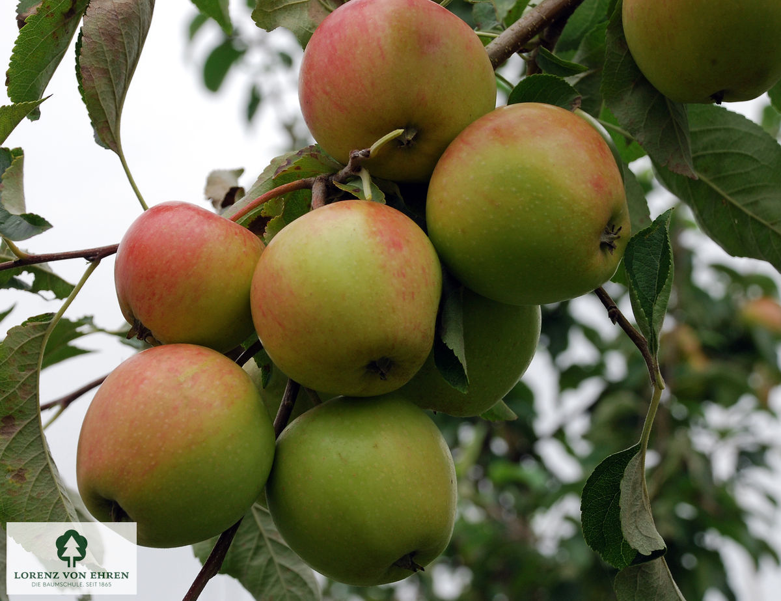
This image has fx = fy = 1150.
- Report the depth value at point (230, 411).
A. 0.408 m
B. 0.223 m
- A
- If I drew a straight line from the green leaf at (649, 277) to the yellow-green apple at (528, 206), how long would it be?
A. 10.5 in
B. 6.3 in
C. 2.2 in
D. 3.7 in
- C
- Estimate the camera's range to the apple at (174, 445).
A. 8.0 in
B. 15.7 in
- B
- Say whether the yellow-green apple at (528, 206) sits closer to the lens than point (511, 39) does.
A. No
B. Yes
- B
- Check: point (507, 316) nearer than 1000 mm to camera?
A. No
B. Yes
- B
